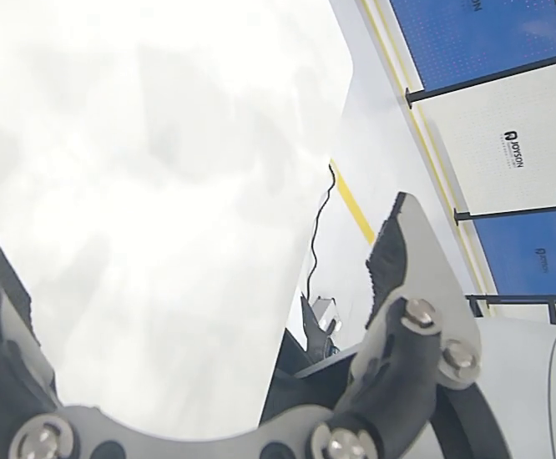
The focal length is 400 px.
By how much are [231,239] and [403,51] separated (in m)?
3.22

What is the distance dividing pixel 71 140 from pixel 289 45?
13.61 inches

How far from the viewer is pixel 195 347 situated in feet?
0.97

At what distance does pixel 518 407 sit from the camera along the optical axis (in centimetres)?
41.1

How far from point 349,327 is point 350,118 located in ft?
3.74

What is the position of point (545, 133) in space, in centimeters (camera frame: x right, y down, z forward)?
(201.3, -72.8, 329.4)

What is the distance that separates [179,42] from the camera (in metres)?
0.30

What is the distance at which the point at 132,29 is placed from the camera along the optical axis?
256mm

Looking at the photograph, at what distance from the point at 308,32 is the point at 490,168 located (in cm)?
357.9

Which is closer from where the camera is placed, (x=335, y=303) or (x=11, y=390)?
(x=11, y=390)

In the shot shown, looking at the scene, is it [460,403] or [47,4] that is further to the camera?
[47,4]

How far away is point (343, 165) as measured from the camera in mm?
2152

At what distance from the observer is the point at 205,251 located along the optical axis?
12.35 inches

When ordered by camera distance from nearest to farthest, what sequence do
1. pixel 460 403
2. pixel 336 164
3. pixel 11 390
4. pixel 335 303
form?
pixel 11 390, pixel 460 403, pixel 335 303, pixel 336 164

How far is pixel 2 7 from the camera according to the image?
0.572 ft

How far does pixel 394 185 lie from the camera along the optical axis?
2801 mm

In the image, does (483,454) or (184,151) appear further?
(184,151)

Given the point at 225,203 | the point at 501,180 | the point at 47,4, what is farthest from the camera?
the point at 501,180

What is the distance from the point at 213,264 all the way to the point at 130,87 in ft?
0.49

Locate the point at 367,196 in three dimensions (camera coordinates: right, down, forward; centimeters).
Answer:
(49.4, -18.8, 235.6)

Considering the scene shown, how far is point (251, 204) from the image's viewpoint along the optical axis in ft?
1.23

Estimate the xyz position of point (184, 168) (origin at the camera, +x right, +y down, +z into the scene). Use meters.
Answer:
(-0.070, -0.046, 0.297)

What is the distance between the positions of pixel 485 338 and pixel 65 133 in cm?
46.5
